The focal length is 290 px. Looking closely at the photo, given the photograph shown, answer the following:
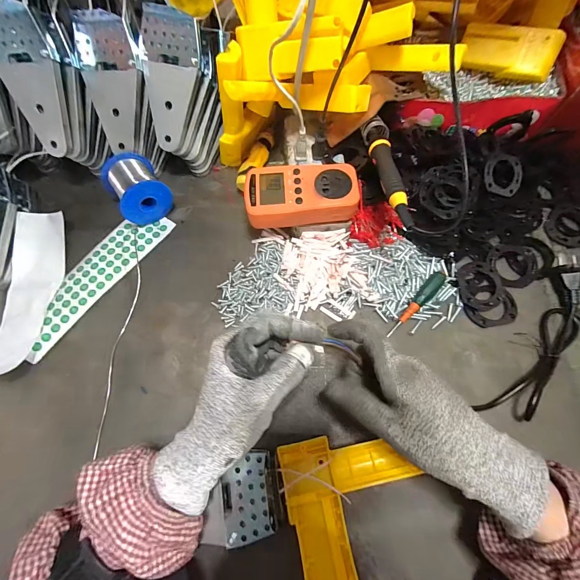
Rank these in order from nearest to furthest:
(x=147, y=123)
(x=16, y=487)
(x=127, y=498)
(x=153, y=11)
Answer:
(x=127, y=498) → (x=16, y=487) → (x=153, y=11) → (x=147, y=123)

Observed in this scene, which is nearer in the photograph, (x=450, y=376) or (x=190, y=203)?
(x=450, y=376)

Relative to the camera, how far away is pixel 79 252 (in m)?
0.380

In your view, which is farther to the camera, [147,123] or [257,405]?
[147,123]

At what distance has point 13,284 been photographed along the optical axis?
35.3cm

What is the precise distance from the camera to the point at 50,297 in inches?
13.66

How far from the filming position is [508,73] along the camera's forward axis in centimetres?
37.9

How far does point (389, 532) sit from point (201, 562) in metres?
0.171

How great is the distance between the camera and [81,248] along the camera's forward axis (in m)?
0.385

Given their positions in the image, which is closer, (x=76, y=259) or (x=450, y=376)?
(x=450, y=376)

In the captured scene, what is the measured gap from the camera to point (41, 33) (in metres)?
0.300

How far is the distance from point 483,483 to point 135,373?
0.326m

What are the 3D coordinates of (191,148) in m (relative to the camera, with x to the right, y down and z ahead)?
(-0.130, -0.187, 0.387)

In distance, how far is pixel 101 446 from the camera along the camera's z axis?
0.967ft

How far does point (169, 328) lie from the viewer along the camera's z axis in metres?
0.340

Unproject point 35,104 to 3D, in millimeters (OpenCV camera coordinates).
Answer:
(-286, -208, 329)

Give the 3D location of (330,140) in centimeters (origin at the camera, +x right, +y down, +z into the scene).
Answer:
(5.3, -19.5, 38.1)

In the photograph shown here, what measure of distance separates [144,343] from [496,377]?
15.38 inches

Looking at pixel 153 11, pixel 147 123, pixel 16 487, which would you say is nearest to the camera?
pixel 16 487

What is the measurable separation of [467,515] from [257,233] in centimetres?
36.7

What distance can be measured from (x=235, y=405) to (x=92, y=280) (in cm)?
26.9

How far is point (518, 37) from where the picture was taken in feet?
1.183

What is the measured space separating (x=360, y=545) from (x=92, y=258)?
425 mm
